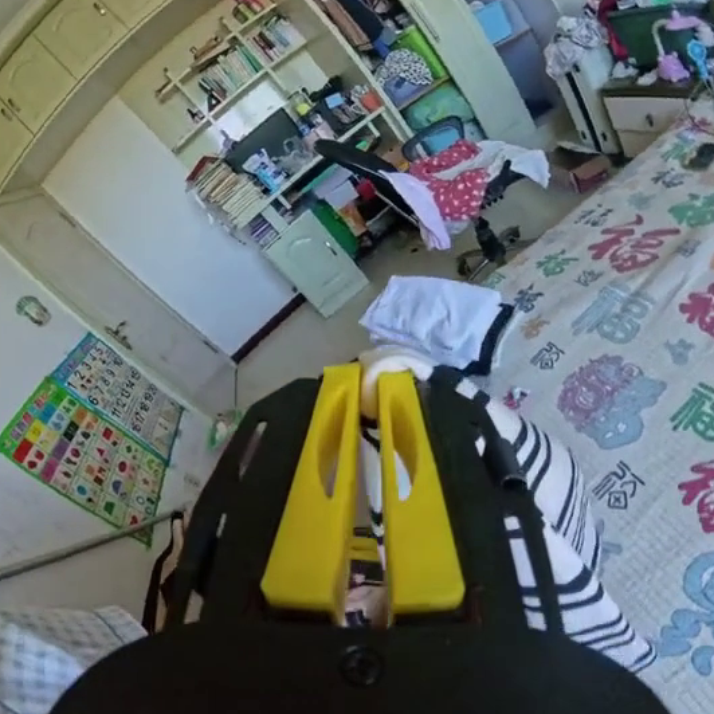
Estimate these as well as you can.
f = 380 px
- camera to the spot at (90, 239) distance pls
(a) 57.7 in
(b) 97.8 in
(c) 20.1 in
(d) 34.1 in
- b
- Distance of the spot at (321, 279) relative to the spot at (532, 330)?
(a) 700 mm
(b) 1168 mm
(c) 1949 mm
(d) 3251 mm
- c
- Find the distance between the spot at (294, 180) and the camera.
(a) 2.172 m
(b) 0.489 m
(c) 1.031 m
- a
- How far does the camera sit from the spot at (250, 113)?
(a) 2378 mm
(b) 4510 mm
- a
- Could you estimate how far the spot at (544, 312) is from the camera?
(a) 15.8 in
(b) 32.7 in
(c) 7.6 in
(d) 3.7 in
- b
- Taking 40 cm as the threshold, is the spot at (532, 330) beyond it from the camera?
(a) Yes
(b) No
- a
